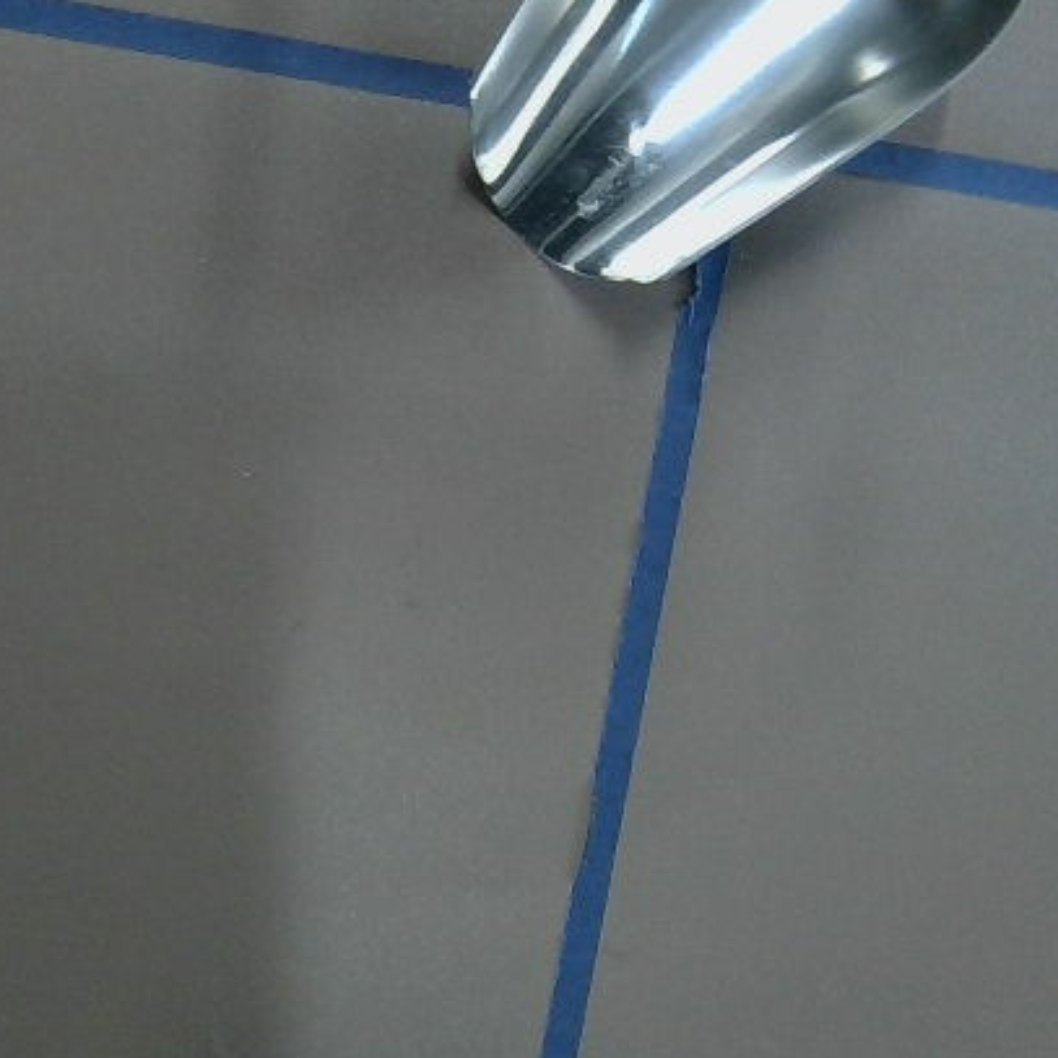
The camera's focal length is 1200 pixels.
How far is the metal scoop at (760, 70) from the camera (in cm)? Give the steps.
Actual size ≈ 11.6 cm
Edges: (479, 70), (963, 70)
Size in the image = 963 - 479 = 484 px
Depth = focal length * actual size / size in the image = 1200 * 11.6 / 484 = 28.8 cm
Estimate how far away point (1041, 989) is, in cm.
33.6
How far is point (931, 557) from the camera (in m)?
0.328
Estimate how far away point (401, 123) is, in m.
0.320
